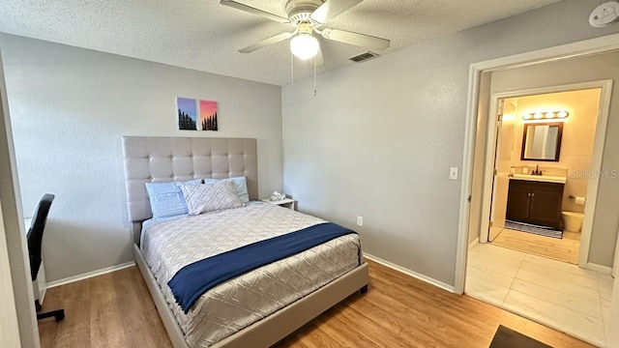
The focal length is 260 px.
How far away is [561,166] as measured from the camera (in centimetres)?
421

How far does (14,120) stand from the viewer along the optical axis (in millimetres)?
2279

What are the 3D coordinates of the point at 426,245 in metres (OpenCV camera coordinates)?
(1.20, 0.73, 2.64)

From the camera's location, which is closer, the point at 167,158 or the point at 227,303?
the point at 227,303

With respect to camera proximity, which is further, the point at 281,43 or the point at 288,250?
the point at 281,43

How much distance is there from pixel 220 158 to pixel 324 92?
1.68 metres

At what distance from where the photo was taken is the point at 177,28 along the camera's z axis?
2111mm

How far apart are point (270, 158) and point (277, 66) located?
1.50 m

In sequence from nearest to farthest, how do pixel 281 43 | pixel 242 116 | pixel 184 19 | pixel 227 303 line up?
pixel 227 303 → pixel 184 19 → pixel 281 43 → pixel 242 116

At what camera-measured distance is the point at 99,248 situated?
109 inches

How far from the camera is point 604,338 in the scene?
1854 millimetres

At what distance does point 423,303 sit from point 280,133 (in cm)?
305

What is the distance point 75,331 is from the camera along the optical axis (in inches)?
77.4

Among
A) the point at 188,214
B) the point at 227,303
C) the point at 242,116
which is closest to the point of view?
the point at 227,303

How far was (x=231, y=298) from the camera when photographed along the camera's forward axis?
1.58 meters

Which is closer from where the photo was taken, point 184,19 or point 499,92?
point 184,19

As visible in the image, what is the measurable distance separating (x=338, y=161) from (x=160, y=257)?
223 cm

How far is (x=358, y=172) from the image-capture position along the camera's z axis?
3.17 m

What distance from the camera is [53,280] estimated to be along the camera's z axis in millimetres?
2557

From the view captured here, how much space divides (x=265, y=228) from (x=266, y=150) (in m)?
1.89

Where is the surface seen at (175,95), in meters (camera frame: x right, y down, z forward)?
(-1.63, -0.96, 3.13)

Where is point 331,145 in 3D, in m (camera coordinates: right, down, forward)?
(0.29, -0.39, 3.46)

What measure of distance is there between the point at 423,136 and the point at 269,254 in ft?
6.09
